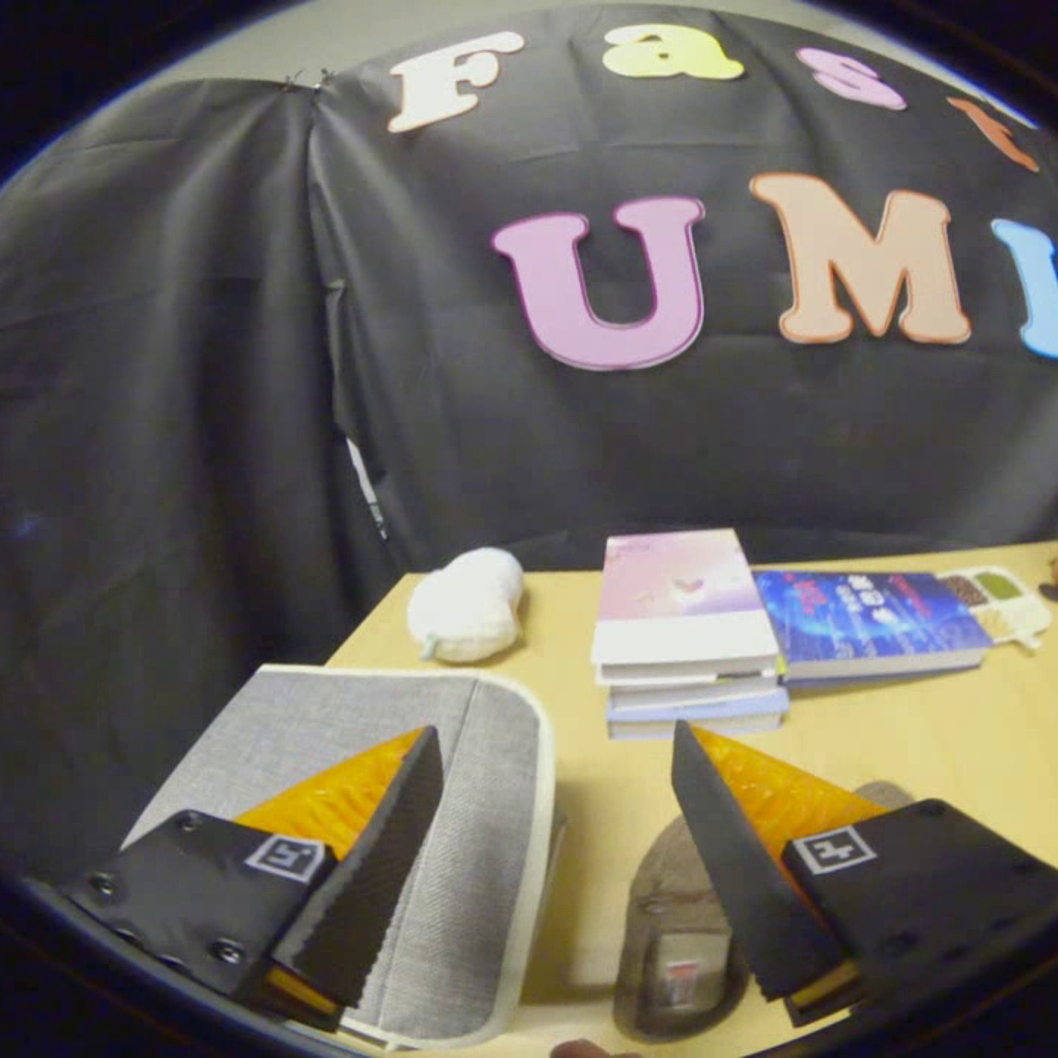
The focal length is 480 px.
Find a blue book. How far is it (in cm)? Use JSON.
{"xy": [866, 626], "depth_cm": 43.4}
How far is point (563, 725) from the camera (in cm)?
45.9
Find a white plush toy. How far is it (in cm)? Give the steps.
Location: (460, 614)
Endpoints: (409, 605), (516, 605)
Apparent size = 516 - 409 = 107 px
Physical size ~ 12.4 cm
Depth = focal length * physical size / apparent size = 480 * 12.4 / 107 = 55.6 cm
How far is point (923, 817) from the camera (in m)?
0.062
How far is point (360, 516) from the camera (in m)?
0.838
